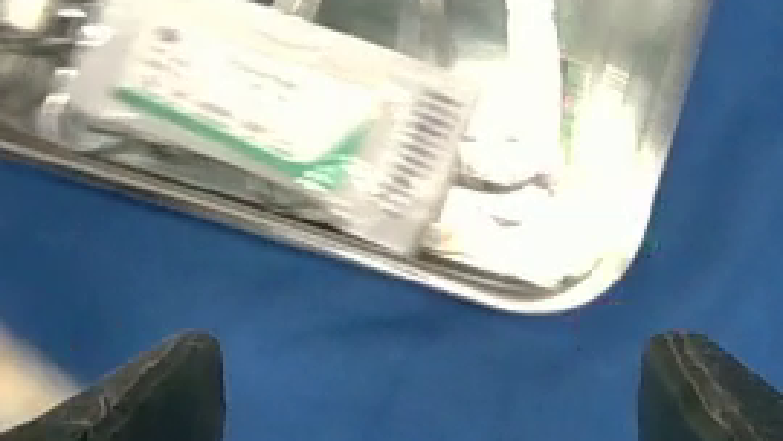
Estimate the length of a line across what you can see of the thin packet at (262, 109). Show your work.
True size ≈ 12.9 cm
Edges: (82, 41), (451, 182)
Apparent size = √((451 − 82)² + (182 − 41)²) = 395 px
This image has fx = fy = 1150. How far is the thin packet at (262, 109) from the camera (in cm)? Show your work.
Depth = focal length × true size ÷ apparent size = 1150 × 12.9 ÷ 395 = 37.6 cm
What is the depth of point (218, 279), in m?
0.362
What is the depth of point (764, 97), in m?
0.343
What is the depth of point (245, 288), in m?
0.360
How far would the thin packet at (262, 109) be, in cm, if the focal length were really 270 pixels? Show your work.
Depth = focal length × true size ÷ apparent size = 270 × 12.9 ÷ 395 = 8.8 cm
